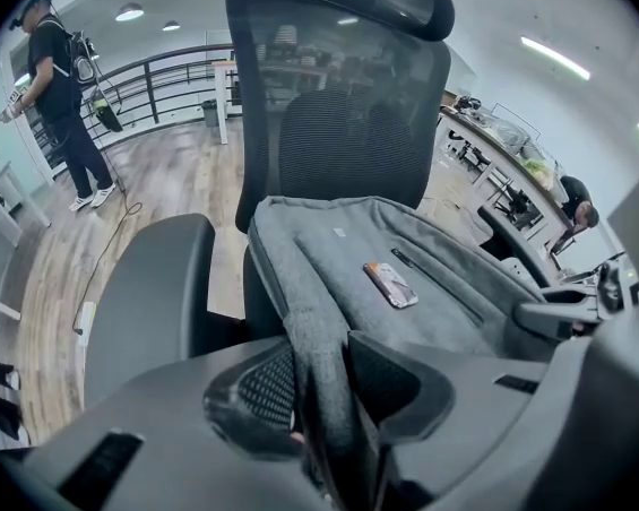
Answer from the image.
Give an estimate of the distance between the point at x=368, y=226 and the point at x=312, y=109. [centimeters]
about 23.0 cm
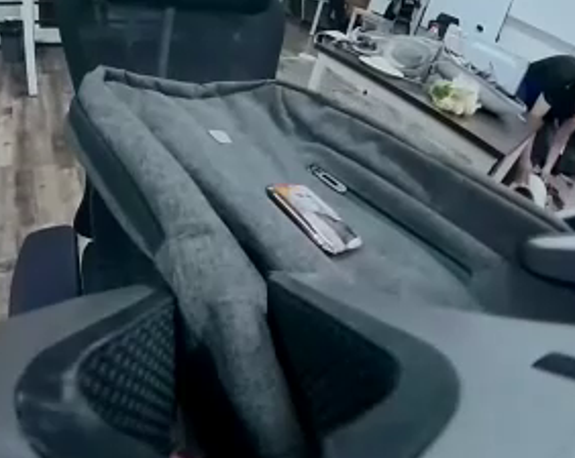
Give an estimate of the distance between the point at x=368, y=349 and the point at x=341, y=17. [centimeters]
about 538.7 cm
